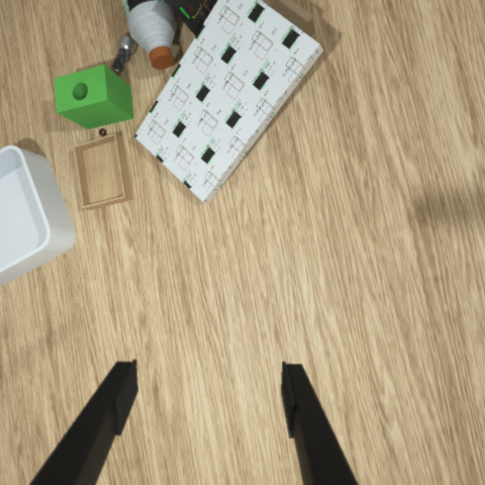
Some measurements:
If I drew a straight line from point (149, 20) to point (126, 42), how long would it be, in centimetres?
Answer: 6
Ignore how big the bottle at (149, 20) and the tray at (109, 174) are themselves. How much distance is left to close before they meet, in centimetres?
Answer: 10
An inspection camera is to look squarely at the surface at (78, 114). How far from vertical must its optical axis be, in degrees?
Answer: 90
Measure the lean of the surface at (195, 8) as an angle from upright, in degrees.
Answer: 22
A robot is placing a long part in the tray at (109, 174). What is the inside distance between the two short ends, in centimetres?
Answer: 9
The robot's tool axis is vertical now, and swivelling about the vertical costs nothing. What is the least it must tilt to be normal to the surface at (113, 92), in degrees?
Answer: 90
